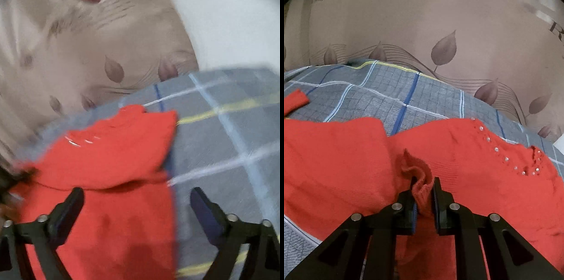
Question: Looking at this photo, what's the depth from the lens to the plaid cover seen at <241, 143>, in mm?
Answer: It's 157mm away.

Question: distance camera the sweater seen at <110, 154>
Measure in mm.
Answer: Looks like 232mm.

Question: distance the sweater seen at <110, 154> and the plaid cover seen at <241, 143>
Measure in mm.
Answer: About 203mm.

